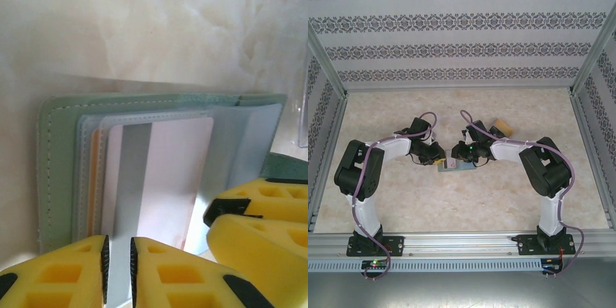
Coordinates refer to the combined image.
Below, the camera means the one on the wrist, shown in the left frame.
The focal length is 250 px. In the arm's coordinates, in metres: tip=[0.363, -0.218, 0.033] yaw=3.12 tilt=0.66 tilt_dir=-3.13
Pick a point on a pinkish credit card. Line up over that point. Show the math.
Pinkish credit card: pixel (167, 180)
Spot straight below the gripper: (113, 242)
Gap right in the image ≈ 0.027 m
Gap up in the image ≈ 0.019 m
Image right, in the arm's axes = (cos(yaw), sin(yaw)) = (cos(3.12), sin(3.12)) = (-1.000, 0.022)
Image up, in the arm's axes = (-sin(yaw), cos(yaw)) = (-0.022, -1.000)
Move = gap right × image right + gap up × image up = 0.027 × (-1.000, 0.022) + 0.019 × (-0.022, -1.000) = (-0.027, -0.018) m
Goal = tip + move = (0.363, -0.218) + (-0.027, -0.018) = (0.336, -0.236) m
Length of the move = √((-0.027)² + (-0.018)²) = 0.032 m
Lined up before the move (within 0.02 m)? 0.032 ≥ 0.02, so no
